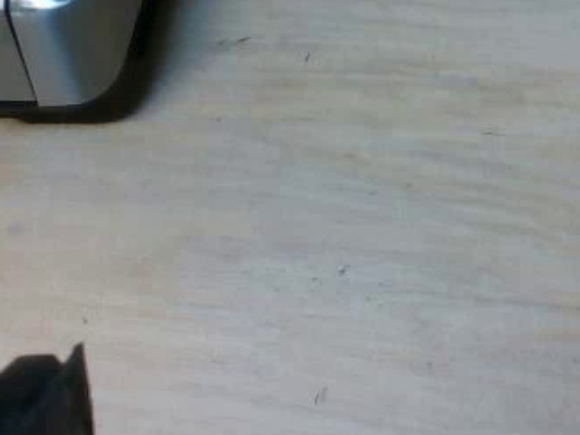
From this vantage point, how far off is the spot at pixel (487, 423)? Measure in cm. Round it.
28 centimeters

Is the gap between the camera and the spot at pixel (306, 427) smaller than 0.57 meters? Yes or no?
yes

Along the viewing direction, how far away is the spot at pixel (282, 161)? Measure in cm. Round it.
33 centimeters

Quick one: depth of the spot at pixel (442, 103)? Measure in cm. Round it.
33 centimeters

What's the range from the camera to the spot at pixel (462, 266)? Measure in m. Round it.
0.30 meters

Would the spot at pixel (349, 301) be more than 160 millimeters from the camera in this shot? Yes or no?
yes

